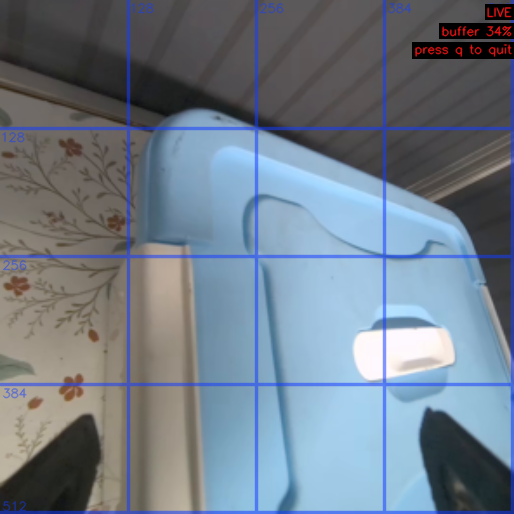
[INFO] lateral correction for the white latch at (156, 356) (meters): left 0.04
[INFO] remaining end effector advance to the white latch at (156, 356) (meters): 0.03
